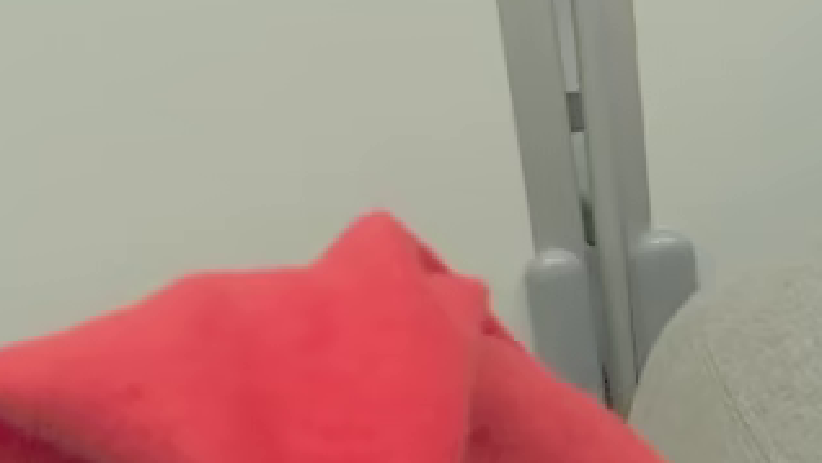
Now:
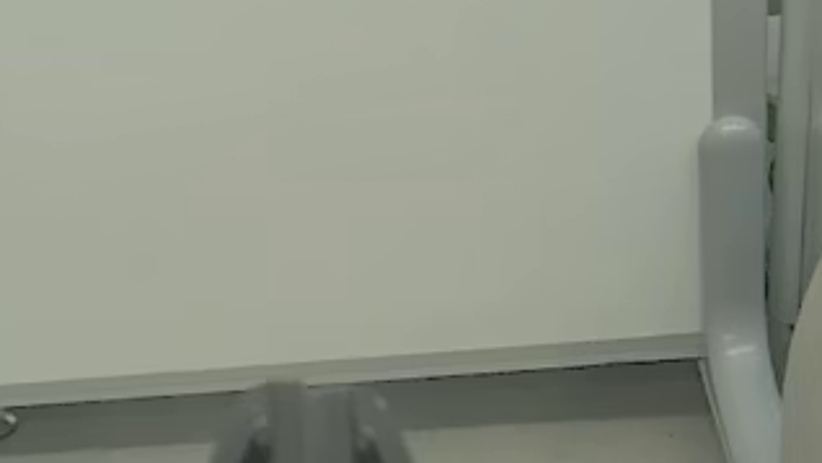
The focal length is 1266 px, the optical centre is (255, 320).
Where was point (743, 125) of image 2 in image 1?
[564, 257]
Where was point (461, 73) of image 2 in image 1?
[291, 230]
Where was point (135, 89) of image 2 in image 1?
out of view
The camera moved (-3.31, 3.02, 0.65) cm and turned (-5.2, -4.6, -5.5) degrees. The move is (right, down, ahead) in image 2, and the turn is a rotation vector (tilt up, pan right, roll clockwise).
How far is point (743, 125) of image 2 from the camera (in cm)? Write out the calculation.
In image 1: (564, 257)
Lens distortion: small
Without the rotation = (564, 257) rotated by (5.2, 4.6, 5.5) degrees = (687, 174)
Shift in x = 687 - 743 = -56 px
Pixels from centre = 687 - 255 = 432 px
Depth = (focal length · move right - pixels from centre · move ahead) / shift = (1266 · (-3.31) - 432 · 0.65) / (-56) = (-4190.46 - 280.8) / (-56) = -4471.26 / (-56) = 79.8 cm
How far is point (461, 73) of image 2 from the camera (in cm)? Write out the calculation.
In image 1: (291, 230)
Lens distortion: small
Without the rotation = (291, 230) rotated by (5.2, 4.6, 5.5) degrees = (408, 122)
Shift in x = 408 - 461 = -53 px
Pixels from centre = 408 - 255 = 153 px
Depth = (focal length · move right - pixels from centre · move ahead) / shift = (1266 · (-3.31) - 153 · 0.65) / (-53) = (-4190.46 - 99.45) / (-53) = -4289.91 / (-53) = 80.9 cm
